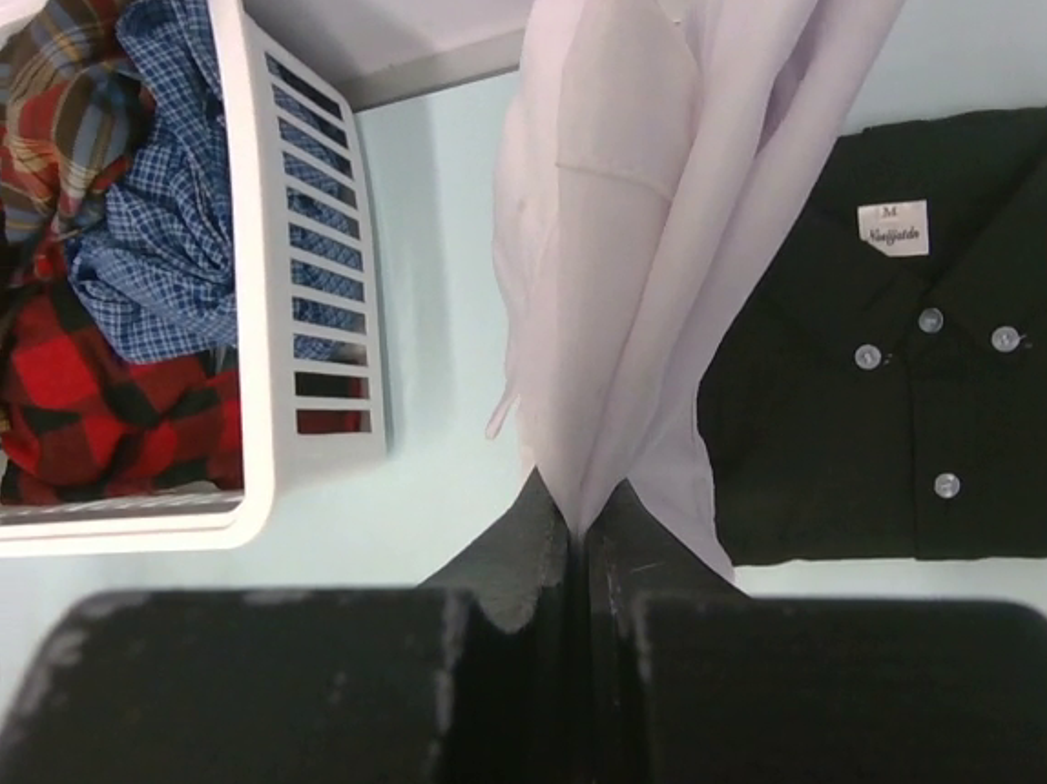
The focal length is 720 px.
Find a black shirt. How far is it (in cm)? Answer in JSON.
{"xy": [989, 427], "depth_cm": 34.0}
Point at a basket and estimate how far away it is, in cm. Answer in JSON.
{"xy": [283, 458], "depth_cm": 34.2}
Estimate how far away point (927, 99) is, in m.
0.371
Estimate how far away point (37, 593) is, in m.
0.569
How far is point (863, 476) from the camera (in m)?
0.357
